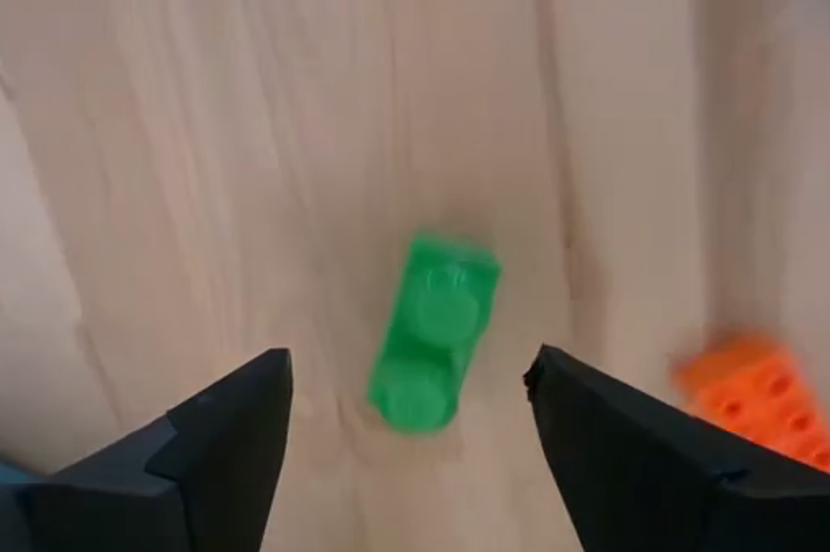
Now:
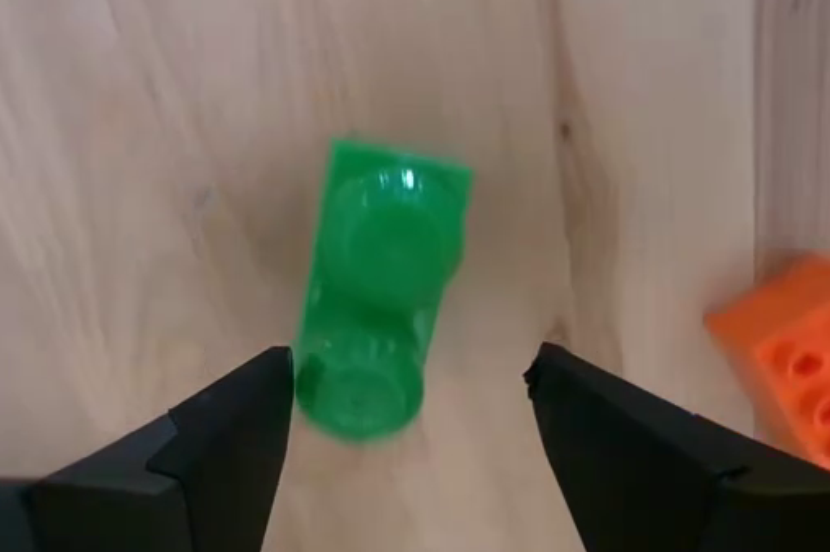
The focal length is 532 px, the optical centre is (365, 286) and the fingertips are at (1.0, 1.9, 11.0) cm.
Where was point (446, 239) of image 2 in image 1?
[479, 308]
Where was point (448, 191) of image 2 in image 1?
[483, 280]
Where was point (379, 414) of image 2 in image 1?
[427, 417]
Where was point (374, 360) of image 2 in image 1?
[427, 380]
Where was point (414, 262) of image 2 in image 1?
[460, 319]
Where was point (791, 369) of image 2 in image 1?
[723, 412]
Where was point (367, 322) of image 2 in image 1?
[425, 355]
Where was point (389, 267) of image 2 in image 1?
[444, 320]
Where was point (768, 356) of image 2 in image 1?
[709, 401]
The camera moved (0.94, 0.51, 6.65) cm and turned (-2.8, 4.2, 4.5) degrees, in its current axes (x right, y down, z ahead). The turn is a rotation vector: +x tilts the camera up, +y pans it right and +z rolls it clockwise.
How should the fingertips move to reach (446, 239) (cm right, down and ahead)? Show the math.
In image 1: (479, 308)
Lens distortion: small
Corrected for the turn = (479, 308) rotated by (2.8, -4.2, -4.5) degrees = (439, 275)
Parallax in y = 275 − 239 = 36 px
Pixels from centre = 275 − 286 = -11 px
Depth = (focal length × move down − pixels from centre × move ahead) ÷ parallax = (532 × 0.51 − (-11) × 6.65) ÷ 36 = (271.32 − (-73.15)) ÷ 36 = 344.47 ÷ 36 = 9.6 cm
Right of the camera = (x − centre x) × depth ÷ focal length = (446 − 365) × 9.6 ÷ 532 = 1.5 cm
Down from the camera = (y − centre y) × depth ÷ focal length = (239 − 286) × 9.6 ÷ 532 = -0.8 cm
Offset = (right, down, depth) − fingertips = (1.5, -0.8, 9.6) − (1.0, 1.9, 11.0) = (0.5, -2.7, -1.4) cm
Between the fingers? no
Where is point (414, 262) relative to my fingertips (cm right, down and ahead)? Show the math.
In image 1: (460, 319)
Lens distortion: small
Corrected for the turn = (460, 319) rotated by (2.8, -4.2, -4.5) degrees = (421, 287)
Parallax in y = 287 − 262 = 25 px
Pixels from centre = 287 − 286 = 1 px
Depth = (focal length × move down − pixels from centre × move ahead) ÷ parallax = (532 × 0.51 − 1 × 6.65) ÷ 25 = (271.32 − 6.65) ÷ 25 = 264.67 ÷ 25 = 10.6 cm
Right of the camera = (x − centre x) × depth ÷ focal length = (414 − 365) × 10.6 ÷ 532 = 1.0 cm
Down from the camera = (y − centre y) × depth ÷ focal length = (262 − 286) × 10.6 ÷ 532 = -0.5 cm
Offset = (right, down, depth) − fingertips = (1.0, -0.5, 10.6) − (1.0, 1.9, 11.0) = (0.0, -2.4, -0.4) cm
Between the fingers? no
